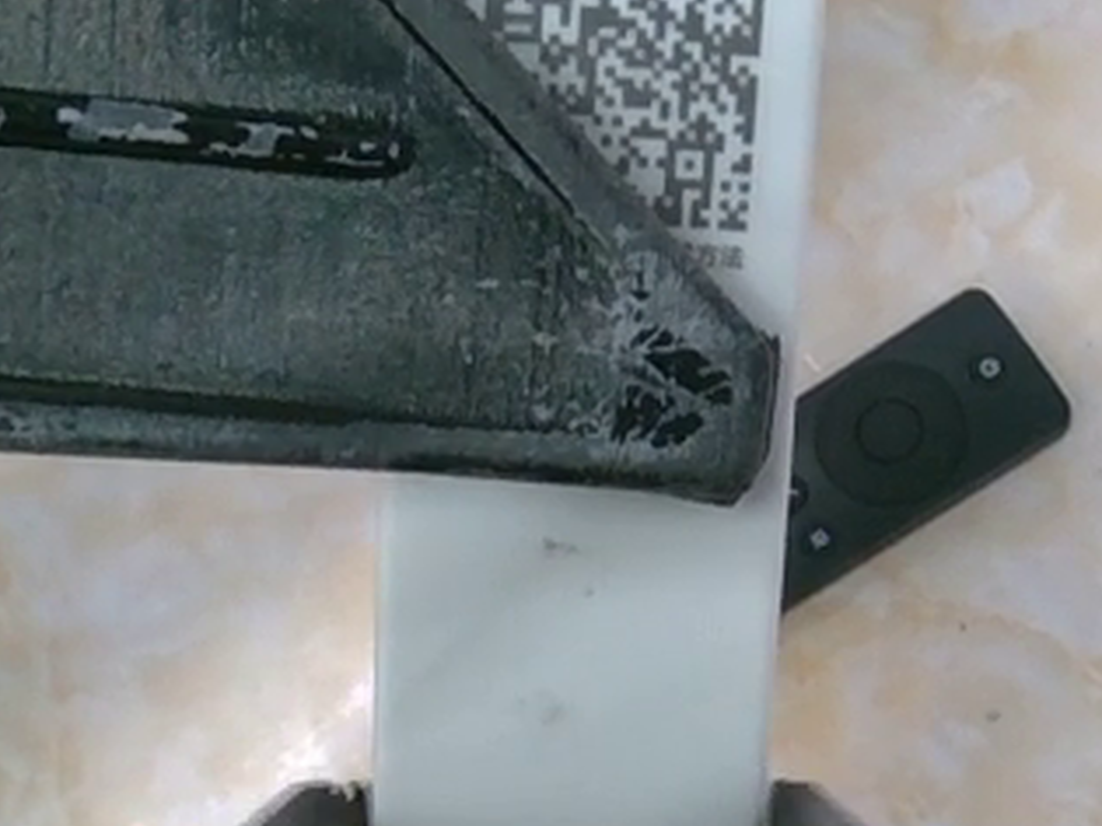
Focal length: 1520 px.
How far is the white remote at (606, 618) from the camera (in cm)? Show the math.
Real span ≈ 3.4 cm
Endpoints: (380, 608), (778, 627)
Apparent span = √((778 - 380)² + (627 - 608)²) = 398 px
Distance = focal length · real span / apparent span = 1520 · 3.4 / 398 = 13.0 cm
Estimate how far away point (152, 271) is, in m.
0.114
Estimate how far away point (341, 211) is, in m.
0.114
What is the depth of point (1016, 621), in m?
0.322
